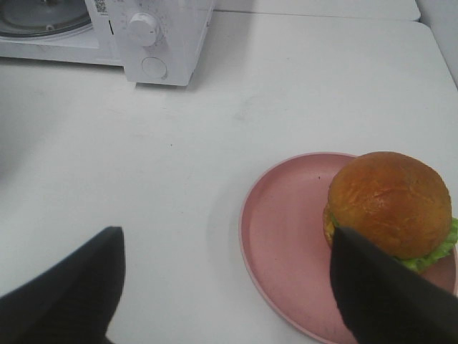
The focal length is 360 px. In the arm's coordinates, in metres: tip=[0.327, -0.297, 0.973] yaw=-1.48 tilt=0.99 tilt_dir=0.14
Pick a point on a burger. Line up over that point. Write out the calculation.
Burger: at (393, 208)
Going straight down, the gripper lands: below the picture
Offset right in the picture ~ 0.127 m
Offset up in the picture ~ 0.093 m
Picture right, in the arm's axes = (cos(yaw), sin(yaw)) = (cos(-1.48), sin(-1.48)) = (0.091, -0.996)
Picture up, in the arm's axes = (-sin(yaw), cos(yaw)) = (0.996, 0.091)
Move = offset right * picture right + offset up * picture up = 0.127 * (0.091, -0.996) + 0.093 * (0.996, 0.091) = (0.104, -0.118) m
New position = tip + move = (0.327, -0.297) + (0.104, -0.118) = (0.431, -0.415) m
Distance to move = sqrt(0.104**2 + (-0.118)**2) = 0.157 m
Lined up before the move (within 0.02 m)? 0.157 >= 0.02, so no
